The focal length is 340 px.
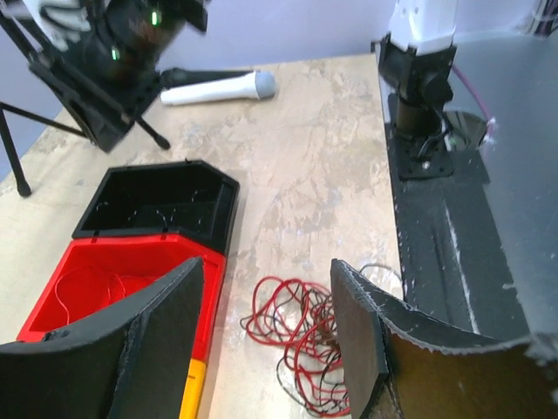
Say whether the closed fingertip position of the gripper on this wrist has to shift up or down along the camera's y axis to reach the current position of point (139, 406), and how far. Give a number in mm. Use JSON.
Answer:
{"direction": "down", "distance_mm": 23}

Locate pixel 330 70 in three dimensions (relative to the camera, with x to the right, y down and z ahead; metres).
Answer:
(0.093, -0.285, 0.681)

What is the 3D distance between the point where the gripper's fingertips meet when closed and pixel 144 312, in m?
0.067

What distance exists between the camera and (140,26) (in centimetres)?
27.5

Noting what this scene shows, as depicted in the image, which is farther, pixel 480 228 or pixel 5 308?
pixel 5 308

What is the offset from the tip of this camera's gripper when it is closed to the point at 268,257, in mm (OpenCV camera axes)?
(-13, 33, 284)

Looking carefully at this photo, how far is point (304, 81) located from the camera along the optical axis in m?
0.672

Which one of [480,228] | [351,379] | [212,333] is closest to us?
[351,379]

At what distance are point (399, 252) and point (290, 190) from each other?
6.97 inches

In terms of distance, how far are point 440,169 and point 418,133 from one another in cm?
6.4

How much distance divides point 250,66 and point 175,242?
0.534 metres

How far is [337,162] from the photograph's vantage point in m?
0.517

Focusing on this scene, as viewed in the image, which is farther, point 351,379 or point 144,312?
point 351,379

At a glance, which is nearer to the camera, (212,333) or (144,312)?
(144,312)

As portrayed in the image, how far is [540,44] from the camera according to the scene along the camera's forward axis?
60.2 centimetres

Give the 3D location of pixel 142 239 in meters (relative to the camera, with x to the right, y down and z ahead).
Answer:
(-0.162, 0.031, 0.385)

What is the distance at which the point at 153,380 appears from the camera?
3.58 inches

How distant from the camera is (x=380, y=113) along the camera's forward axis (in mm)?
571

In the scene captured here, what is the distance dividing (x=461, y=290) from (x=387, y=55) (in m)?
0.299

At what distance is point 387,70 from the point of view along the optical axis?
1.453 ft

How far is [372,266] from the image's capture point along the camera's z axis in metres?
0.401

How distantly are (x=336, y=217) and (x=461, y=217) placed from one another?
0.152 meters

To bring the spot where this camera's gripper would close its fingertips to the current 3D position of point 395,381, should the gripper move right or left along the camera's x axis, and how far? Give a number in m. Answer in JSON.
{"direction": "right", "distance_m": 0.030}

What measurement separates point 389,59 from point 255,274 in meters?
0.321

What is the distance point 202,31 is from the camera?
0.957 ft

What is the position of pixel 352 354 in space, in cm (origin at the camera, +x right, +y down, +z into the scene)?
(2.1, 4.4, 10.5)

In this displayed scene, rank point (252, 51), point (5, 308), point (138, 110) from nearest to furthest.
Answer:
point (138, 110) → point (5, 308) → point (252, 51)
